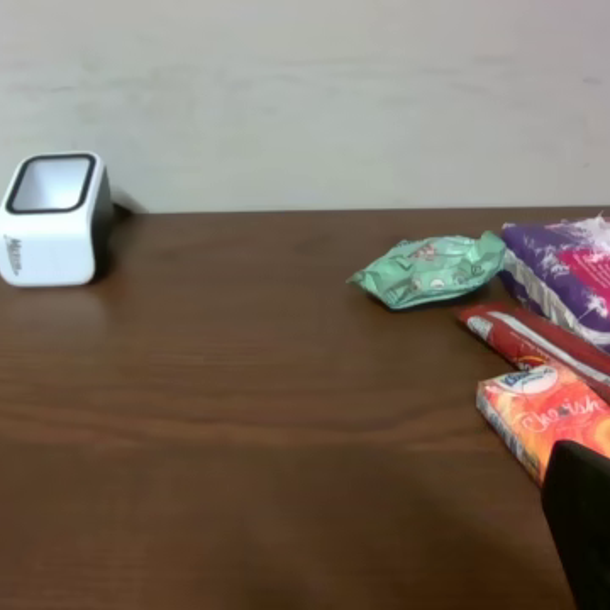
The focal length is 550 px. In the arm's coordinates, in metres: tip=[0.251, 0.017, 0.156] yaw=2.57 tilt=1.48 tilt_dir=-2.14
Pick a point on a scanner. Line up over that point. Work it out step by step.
Scanner: at (51, 219)
Going straight down, the gripper lands: below the picture
Error right in the picture ≈ -0.174 m
Error up in the picture ≈ 0.363 m
Picture right, in the arm's axes = (cos(yaw), sin(yaw)) = (cos(2.57), sin(2.57)) = (-0.841, 0.541)
Picture up, in the arm's axes = (-sin(yaw), cos(yaw)) = (-0.541, -0.841)
Move = error right * picture right + error up * picture up = -0.174 * (-0.841, 0.541) + 0.363 * (-0.541, -0.841) = (-0.050, -0.399) m
Target = tip + move = (0.251, 0.017) + (-0.050, -0.399) = (0.201, -0.382) m
Length of the move = sqrt((-0.050)^2 + (-0.399)^2) = 0.402 m
Lined up before moving (within 0.02 m)? 0.402 >= 0.02, so no
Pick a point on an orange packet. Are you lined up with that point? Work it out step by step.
Orange packet: at (556, 417)
Going straight down, the gripper lands: below the picture
Error right in the picture ≈ 0.154 m
Error up in the picture ≈ 0.158 m
Picture right, in the arm's axes = (cos(yaw), sin(yaw)) = (cos(2.57), sin(2.57)) = (-0.841, 0.541)
Picture up, in the arm's axes = (-sin(yaw), cos(yaw)) = (-0.541, -0.841)
Move = error right * picture right + error up * picture up = 0.154 * (-0.841, 0.541) + 0.158 * (-0.541, -0.841) = (-0.215, -0.050) m
Target = tip + move = (0.251, 0.017) + (-0.215, -0.050) = (0.036, -0.033) m
Length of the move = sqrt((-0.215)^2 + (-0.050)^2) = 0.221 m
Lined up (within 0.02 m)? 0.221 >= 0.02, so no
